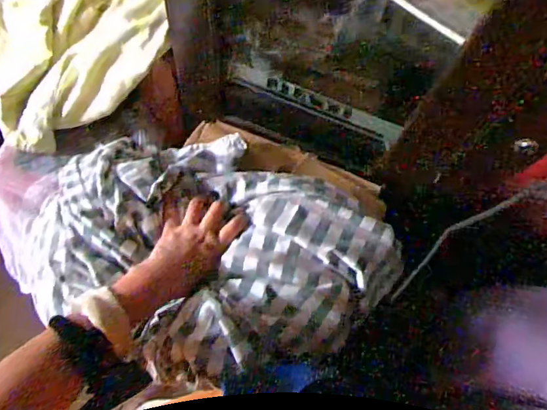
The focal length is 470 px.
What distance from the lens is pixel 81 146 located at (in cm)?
79.0

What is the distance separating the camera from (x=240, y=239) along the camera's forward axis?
0.556 metres

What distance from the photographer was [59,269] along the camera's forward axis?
1.907 feet

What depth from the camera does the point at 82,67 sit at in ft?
2.452

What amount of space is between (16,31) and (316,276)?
2.397 feet

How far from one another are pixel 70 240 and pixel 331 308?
327 mm

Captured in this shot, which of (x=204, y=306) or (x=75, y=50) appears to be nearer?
(x=204, y=306)

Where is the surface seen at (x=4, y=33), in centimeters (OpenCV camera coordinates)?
(-49.9, -32.0, 84.8)

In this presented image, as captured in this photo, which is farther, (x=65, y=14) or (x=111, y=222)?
(x=65, y=14)

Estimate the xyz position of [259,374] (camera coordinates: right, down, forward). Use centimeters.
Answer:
(-1.5, 17.6, 49.0)

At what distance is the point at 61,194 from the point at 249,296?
0.969ft

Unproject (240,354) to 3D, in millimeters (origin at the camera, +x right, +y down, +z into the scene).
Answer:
(-33, 152, 480)

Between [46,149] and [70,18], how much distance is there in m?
0.235

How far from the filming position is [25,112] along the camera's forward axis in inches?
31.79

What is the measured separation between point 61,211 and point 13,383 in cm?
24.6

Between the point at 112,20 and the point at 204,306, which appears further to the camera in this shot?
the point at 112,20

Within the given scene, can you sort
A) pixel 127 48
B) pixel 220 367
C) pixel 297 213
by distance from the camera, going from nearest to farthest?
pixel 220 367
pixel 297 213
pixel 127 48

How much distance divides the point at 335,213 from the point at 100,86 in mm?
446

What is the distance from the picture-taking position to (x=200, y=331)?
1.584 feet

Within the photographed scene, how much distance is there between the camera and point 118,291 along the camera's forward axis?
1.583 ft

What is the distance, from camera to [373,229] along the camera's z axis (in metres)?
0.575

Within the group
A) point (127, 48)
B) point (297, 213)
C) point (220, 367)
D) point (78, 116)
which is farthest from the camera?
point (78, 116)

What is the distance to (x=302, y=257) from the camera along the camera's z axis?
0.541 metres
